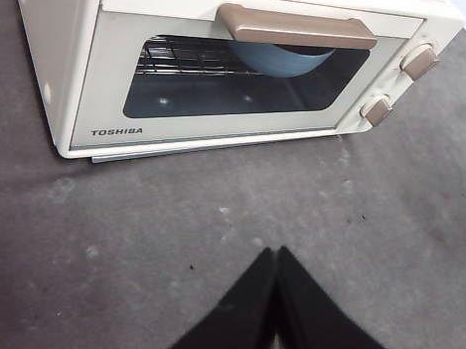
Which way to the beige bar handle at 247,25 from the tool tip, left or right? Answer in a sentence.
It's left for the beige bar handle at 247,25.
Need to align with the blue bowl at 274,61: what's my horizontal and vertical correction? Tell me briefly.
0.3 cm left and 0.8 cm up in the gripper's frame.
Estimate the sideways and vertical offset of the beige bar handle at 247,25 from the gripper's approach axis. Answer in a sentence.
To center the beige bar handle at 247,25 on the tool axis, the gripper moves 2.0 cm left and 4.5 cm up.
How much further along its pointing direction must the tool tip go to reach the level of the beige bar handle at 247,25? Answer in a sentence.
That'd be 19.8 cm.
